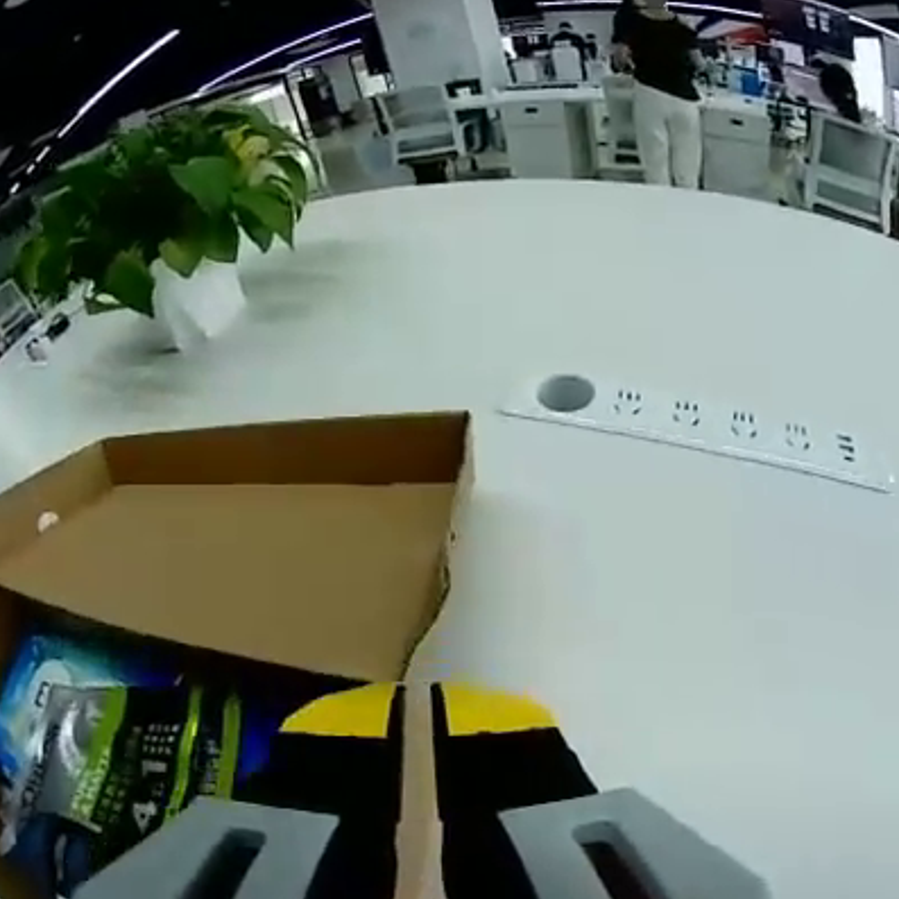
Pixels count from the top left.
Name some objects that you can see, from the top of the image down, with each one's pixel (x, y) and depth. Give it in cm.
- white desk: [571, 121], 215.9 cm
- white office chair: [422, 130], 247.5 cm
- white office chair: [619, 148], 204.6 cm
- green potted plant: [157, 223], 38.4 cm
- white power strip: [791, 442], 24.3 cm

